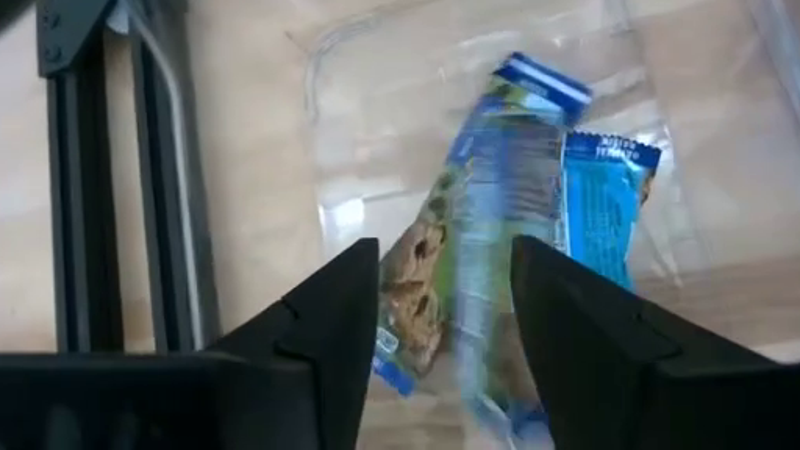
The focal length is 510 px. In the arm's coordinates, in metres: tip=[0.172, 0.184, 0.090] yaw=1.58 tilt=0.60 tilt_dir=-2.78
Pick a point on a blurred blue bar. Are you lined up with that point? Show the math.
Blurred blue bar: at (500, 200)
Going straight down, the gripper lands at: (482, 269)
Gap right in the picture ≈ 0.008 m
Gap up in the picture ≈ 0.025 m
Picture right, in the arm's axes = (cos(yaw), sin(yaw)) = (cos(1.58), sin(1.58)) = (-0.009, 1.000)
Picture up, in the arm's axes = (-sin(yaw), cos(yaw)) = (-1.000, -0.009)
Move = gap right · picture right + gap up · picture up = 0.008 · (-0.009, 1.000) + 0.025 · (-1.000, -0.009) = (-0.025, 0.008) m
Goal = tip + move = (0.172, 0.184) + (-0.025, 0.008) = (0.147, 0.192) m
Distance to move = √((-0.025)² + 0.008²) = 0.026 m
Lined up (within 0.02 m)? 0.026 ≥ 0.02, so no
